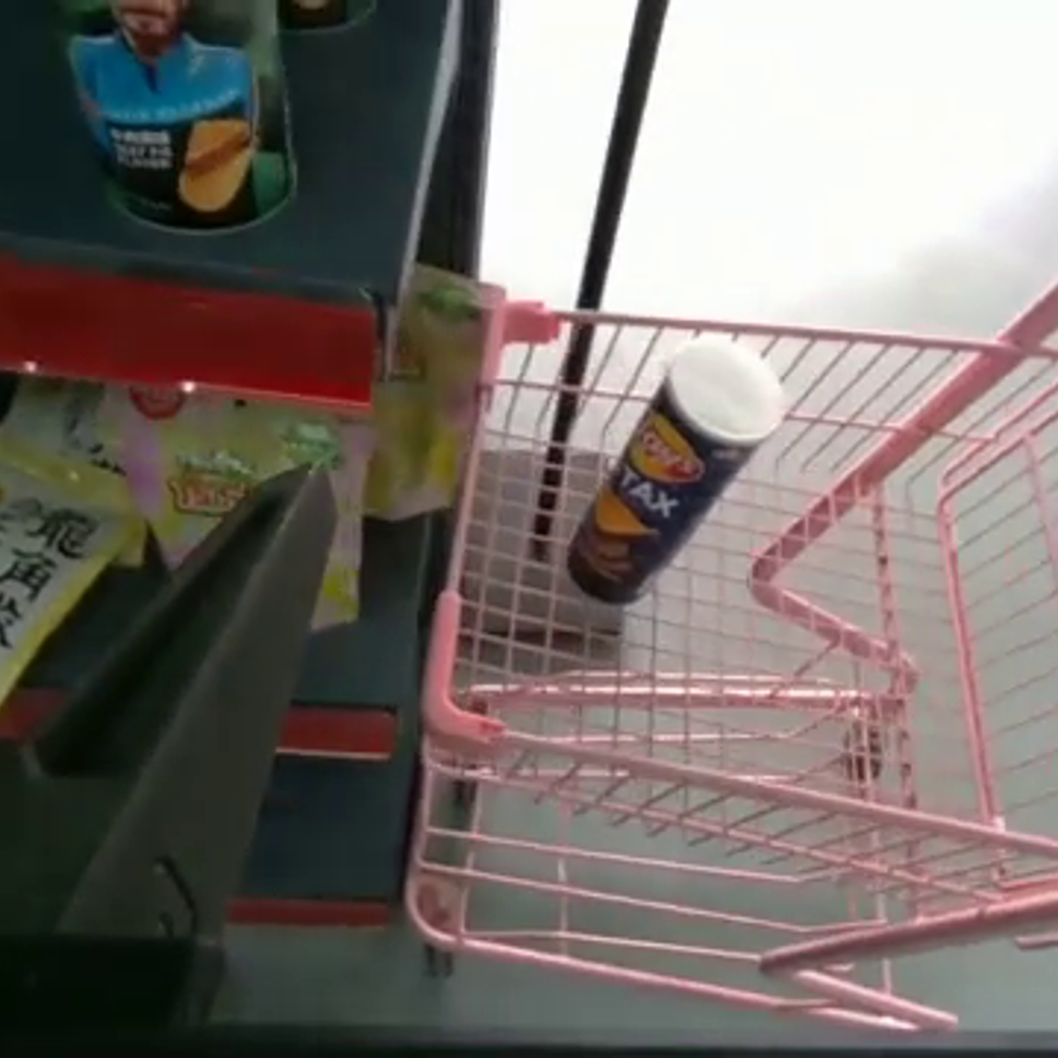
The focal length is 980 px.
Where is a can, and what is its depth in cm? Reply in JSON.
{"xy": [718, 409], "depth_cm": 51.9}
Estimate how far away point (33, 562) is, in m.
0.680
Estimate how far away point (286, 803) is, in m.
1.023
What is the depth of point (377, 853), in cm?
102.4
